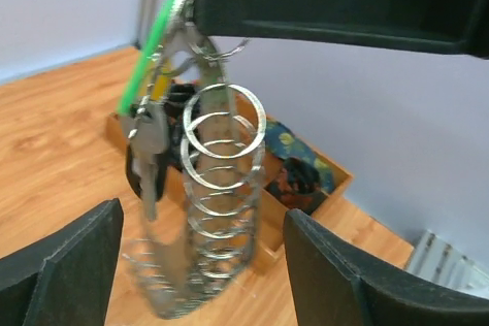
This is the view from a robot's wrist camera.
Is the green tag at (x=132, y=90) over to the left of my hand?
yes
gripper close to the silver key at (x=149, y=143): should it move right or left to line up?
left
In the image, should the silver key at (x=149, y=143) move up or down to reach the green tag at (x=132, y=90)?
up
